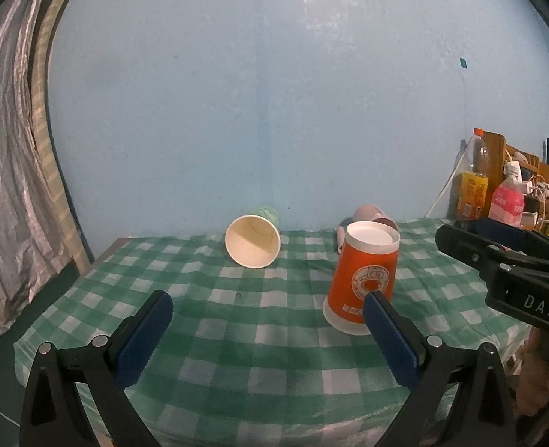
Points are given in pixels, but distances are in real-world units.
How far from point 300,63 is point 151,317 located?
1.499 feet

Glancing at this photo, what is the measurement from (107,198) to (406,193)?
2.253 feet

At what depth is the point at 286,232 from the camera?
1.519 feet

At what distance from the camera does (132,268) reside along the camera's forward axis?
0.327 meters

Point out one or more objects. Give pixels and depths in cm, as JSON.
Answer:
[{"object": "orange cup", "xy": [362, 276], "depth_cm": 19.3}]

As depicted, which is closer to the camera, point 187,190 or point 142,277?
point 142,277

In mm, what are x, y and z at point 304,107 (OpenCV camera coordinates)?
(57, -217, 393)

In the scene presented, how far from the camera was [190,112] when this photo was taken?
1.280 feet

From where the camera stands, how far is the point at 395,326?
7.3cm

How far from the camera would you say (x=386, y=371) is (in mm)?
164

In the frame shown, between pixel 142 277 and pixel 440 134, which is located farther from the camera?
pixel 440 134

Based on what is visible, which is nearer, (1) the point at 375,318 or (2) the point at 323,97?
(1) the point at 375,318

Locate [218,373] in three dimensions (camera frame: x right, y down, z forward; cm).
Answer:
(-4.9, 13.6, 17.3)

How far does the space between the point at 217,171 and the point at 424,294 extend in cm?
40.7

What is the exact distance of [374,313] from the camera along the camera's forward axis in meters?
0.091

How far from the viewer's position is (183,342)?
0.204m

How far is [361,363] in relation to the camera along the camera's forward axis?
7.01 inches

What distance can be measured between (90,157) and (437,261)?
0.749 m
